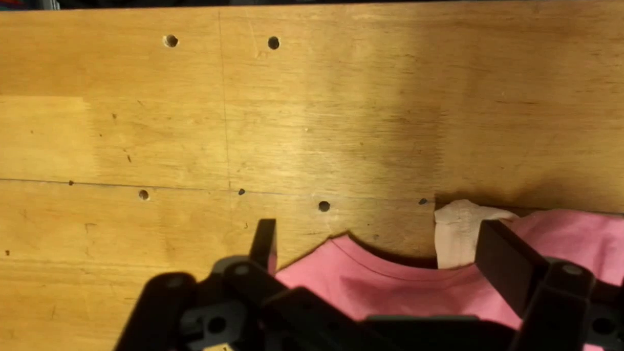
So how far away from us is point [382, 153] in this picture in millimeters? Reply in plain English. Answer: About 291 mm from the camera.
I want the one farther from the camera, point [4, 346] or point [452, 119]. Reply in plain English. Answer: That's point [4, 346].
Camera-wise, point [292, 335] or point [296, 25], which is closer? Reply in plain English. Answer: Point [292, 335], by the look of it.
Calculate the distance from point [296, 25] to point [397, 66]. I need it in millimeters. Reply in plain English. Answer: ~80 mm
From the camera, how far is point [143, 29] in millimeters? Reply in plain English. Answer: Approximately 295 mm.
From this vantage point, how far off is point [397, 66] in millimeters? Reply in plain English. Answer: That's 273 mm.
